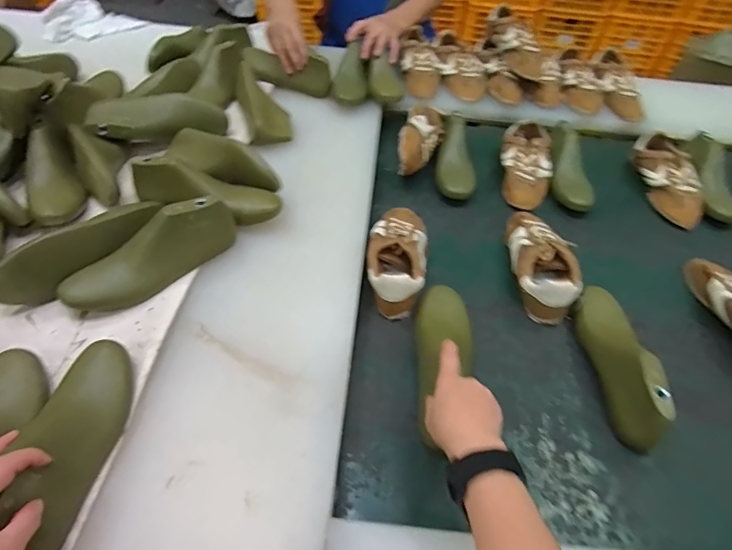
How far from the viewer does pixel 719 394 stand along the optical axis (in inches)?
22.87

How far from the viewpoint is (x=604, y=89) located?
101.9 cm

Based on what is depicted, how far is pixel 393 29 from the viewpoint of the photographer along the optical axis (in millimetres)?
1049

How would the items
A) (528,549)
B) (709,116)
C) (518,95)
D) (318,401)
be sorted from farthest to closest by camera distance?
(709,116) → (518,95) → (318,401) → (528,549)

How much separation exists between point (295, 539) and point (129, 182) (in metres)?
0.588

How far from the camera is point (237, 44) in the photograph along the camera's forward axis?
1.025m

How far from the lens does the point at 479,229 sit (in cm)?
79.8

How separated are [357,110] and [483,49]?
378 mm

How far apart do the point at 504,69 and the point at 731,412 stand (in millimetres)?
790

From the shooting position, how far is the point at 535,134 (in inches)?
36.33

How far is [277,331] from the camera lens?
59.3 cm

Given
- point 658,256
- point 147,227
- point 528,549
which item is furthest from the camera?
point 658,256

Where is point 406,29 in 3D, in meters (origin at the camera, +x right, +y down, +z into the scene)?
(0.096, -0.584, 1.079)

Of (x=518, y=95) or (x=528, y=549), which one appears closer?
(x=528, y=549)

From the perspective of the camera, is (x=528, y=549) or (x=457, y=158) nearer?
(x=528, y=549)

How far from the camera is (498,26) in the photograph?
1041 millimetres

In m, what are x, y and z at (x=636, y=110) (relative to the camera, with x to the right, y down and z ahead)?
(0.587, -0.358, 0.985)

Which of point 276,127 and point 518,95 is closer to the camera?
point 276,127

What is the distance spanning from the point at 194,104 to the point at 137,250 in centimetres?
33.9

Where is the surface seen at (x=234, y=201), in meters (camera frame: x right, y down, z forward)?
(-0.188, -0.104, 0.649)

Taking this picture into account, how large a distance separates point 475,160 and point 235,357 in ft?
2.197

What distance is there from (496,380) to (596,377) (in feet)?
0.474

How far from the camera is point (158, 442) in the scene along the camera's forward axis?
1.570 feet
